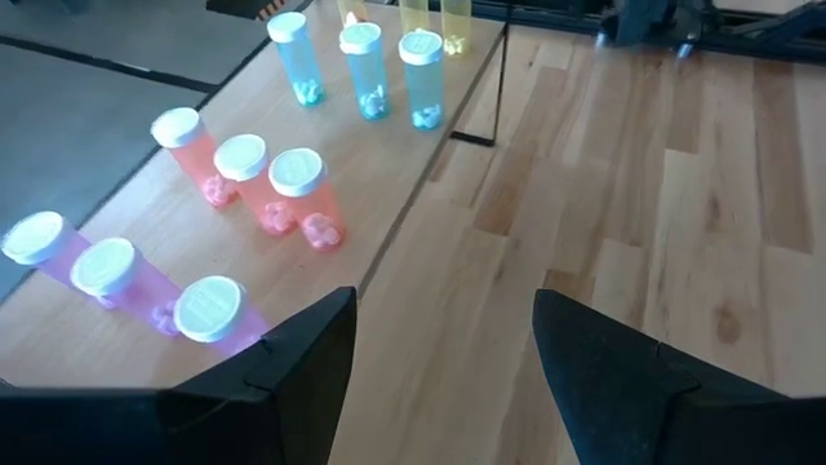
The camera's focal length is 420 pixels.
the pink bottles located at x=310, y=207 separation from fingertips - 0.127 meters
